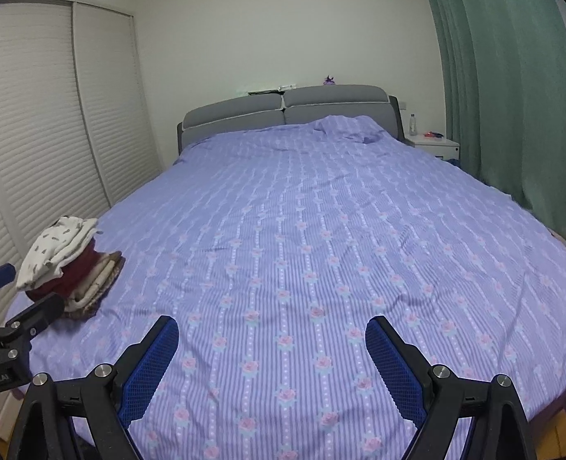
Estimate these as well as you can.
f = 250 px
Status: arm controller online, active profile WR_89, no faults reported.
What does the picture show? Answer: It shows a bedroom with a big bed under a purple patterned cover, a stack of folded cloth on the left, and black and blue gripper parts in the foreground.
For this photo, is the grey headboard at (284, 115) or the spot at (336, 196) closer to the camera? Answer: spot at (336, 196)
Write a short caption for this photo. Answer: Two black and blue grippers reach toward a wide bed with a small pile of folded cloth on it.
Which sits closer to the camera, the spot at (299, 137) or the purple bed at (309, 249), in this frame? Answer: purple bed at (309, 249)
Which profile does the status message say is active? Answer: The active profile is WR_89.
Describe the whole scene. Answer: A large bed with a purple striped, flowered cover and a grey padded headboard fills most of a bedroom. A stack of folded fabric sits on its left side, near pale sliding doors, and a green curtain hangs on the right beside a white bedside table. Black gripper parts with blue pads show along the bottom and left edges.
